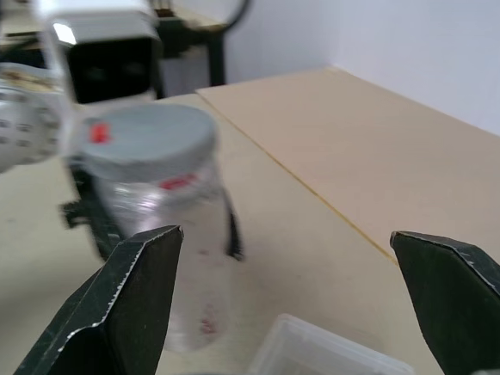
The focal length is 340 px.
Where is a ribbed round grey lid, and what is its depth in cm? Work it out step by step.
Position in the image: (152, 142)
Opposite edges: (85, 154), (215, 130)
Span in pixels = √((215 - 85)² + (154 - 130)²) = 132 px
Actual span ≈ 4.9 cm
Depth = focal length · actual span / span in pixels = 340 · 4.9 / 132 = 12.6 cm
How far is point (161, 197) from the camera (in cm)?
12.7
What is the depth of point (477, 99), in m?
0.629
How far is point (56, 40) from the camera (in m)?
0.140
